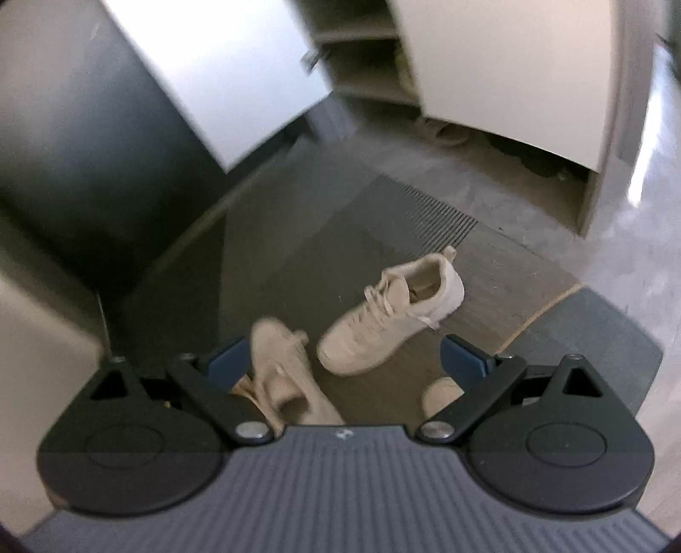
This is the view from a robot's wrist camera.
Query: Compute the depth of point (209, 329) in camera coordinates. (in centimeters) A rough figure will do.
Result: The camera is 74 centimeters from point (209, 329).
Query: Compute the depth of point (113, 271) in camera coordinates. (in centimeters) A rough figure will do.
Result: The camera is 89 centimeters from point (113, 271).
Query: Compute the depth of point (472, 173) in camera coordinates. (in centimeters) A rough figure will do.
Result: The camera is 72 centimeters from point (472, 173).
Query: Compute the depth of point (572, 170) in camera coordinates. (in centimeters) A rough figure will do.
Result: The camera is 61 centimeters from point (572, 170).
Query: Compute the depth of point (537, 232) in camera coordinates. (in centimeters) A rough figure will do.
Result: The camera is 58 centimeters from point (537, 232).
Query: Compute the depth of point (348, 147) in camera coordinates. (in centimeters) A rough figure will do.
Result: The camera is 95 centimeters from point (348, 147).
